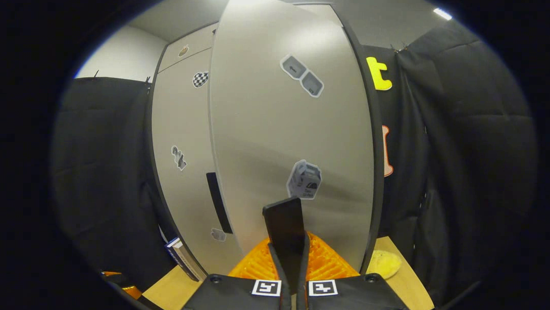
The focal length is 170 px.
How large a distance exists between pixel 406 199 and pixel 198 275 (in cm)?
114.8

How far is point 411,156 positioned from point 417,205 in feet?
1.12

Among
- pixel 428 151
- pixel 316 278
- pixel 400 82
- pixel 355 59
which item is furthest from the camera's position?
pixel 400 82

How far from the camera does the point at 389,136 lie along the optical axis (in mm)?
735

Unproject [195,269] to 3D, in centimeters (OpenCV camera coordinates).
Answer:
(-32.3, 47.4, 42.0)

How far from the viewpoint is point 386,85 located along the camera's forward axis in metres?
0.73

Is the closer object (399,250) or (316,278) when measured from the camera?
(316,278)

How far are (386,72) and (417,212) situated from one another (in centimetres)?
100.7

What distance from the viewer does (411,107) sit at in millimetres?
692

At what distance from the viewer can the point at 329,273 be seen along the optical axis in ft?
0.23

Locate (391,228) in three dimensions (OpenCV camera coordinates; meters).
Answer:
(0.719, 0.513, 0.739)

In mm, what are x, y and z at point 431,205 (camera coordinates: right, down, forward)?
(862, 300, 554)

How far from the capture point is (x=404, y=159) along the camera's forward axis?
0.73m

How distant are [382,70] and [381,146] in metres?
0.92

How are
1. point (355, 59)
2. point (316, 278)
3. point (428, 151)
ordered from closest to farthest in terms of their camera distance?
point (316, 278), point (355, 59), point (428, 151)

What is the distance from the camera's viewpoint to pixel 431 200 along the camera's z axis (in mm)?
563

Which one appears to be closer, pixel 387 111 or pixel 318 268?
pixel 318 268

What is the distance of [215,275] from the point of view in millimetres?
62

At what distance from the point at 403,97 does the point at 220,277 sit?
3.754 ft

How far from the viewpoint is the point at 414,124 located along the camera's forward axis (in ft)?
2.24

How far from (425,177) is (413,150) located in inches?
7.95

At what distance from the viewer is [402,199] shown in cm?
71.5
